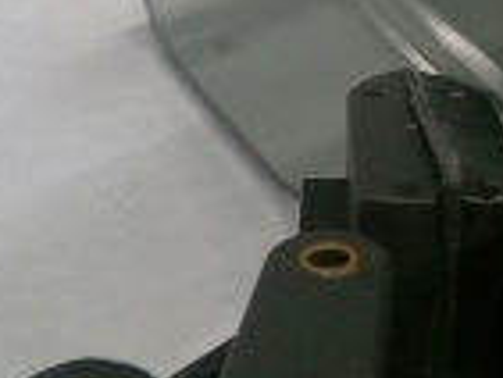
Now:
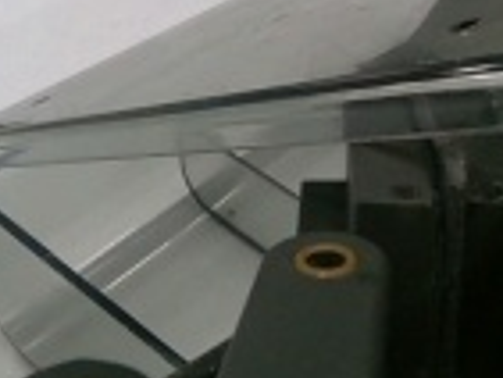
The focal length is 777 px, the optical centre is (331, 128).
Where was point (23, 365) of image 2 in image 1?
[166, 66]
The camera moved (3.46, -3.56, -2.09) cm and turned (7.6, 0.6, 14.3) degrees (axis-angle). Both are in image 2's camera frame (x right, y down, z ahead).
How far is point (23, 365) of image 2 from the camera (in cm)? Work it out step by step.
Same point in image 1: (166, 66)
Lens distortion: small
With the camera's turn undone = (166, 66) rotated by (-7.6, -0.6, -14.3) degrees = (160, 212)
Parallax in y = 212 - 365 = -153 px
Pixels from centre = 212 - 128 = 84 px
Depth = (focal length * move down - pixels from centre * move ahead) / parallax = (777 * (-3.56) - 84 * (-2.09)) / (-153) = (-2766.12 - (-175.56)) / (-153) = -2590.56 / (-153) = 16.9 cm
